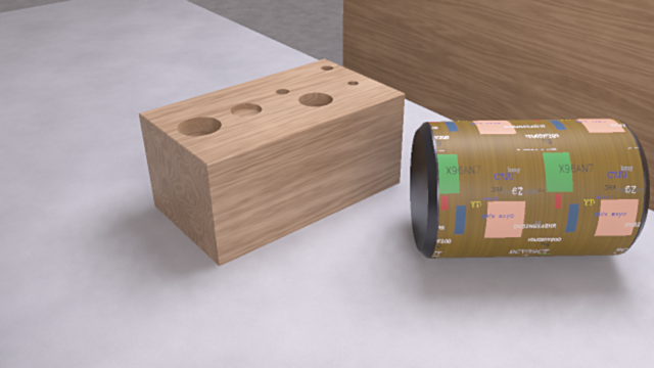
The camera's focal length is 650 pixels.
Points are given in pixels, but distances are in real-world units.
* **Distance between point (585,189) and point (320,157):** 143 mm
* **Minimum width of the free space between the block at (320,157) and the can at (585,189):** 28 mm
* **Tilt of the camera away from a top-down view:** 59 deg
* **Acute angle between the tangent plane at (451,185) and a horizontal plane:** 54 deg
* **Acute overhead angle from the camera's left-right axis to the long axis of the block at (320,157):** 39 deg
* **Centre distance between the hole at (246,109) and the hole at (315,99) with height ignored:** 43 mm
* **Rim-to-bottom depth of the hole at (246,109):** 4 mm
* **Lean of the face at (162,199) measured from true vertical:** 0 deg
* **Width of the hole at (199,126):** 24 mm
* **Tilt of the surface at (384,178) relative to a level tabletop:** 90 deg
